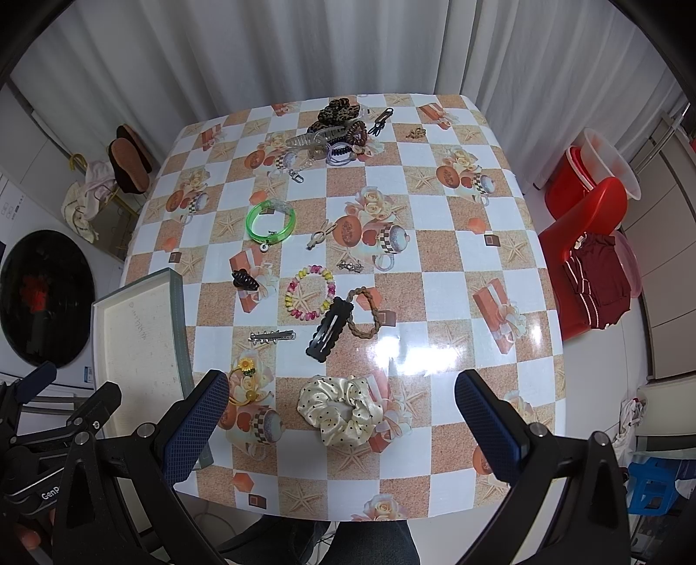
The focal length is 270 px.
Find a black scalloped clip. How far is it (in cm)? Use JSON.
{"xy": [334, 320], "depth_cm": 33.1}
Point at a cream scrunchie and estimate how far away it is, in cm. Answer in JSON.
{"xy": [320, 397], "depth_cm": 29.3}
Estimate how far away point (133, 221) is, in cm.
115.6
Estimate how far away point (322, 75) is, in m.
0.57
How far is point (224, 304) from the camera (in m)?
0.36
